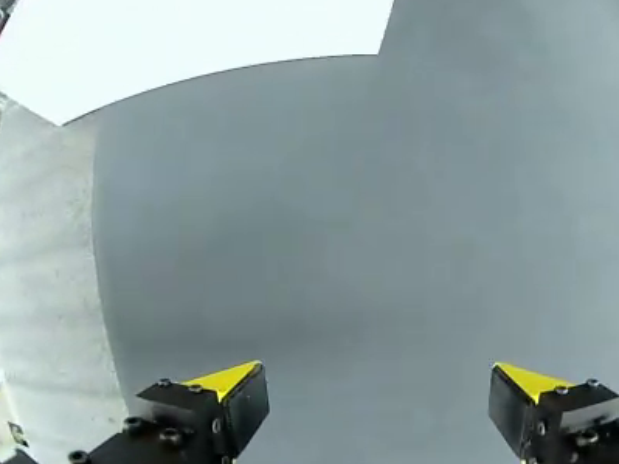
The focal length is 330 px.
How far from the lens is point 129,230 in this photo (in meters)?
0.283

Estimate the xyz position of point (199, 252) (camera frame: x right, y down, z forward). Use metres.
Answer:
(-0.096, 0.016, 0.274)

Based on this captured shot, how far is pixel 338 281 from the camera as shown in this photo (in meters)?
0.262

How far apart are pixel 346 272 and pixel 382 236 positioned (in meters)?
0.041

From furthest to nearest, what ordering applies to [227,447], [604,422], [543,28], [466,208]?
[543,28] > [466,208] > [227,447] > [604,422]

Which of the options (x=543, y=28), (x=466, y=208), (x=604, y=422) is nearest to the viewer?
(x=604, y=422)

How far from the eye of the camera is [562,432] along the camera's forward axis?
0.168ft

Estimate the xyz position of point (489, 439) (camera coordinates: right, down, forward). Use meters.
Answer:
(0.162, 0.198, 0.230)

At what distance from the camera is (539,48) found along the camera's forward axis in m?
0.283

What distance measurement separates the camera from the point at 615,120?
26.4 cm

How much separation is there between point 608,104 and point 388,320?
39.9 cm

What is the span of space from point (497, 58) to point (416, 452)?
0.415 m

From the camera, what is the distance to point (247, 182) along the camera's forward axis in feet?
0.915

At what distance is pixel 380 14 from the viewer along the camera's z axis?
22.4 centimetres

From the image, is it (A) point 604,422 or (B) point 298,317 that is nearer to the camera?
(A) point 604,422

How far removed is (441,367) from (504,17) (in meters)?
0.411

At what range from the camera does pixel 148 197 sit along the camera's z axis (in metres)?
0.285

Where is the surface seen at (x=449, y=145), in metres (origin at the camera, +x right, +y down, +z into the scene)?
(0.123, -0.081, 0.272)

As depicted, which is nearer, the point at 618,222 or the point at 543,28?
the point at 618,222

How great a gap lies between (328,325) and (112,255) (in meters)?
0.219

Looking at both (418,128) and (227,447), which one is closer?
(227,447)

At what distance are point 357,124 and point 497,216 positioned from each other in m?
0.150

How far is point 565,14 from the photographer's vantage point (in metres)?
0.291
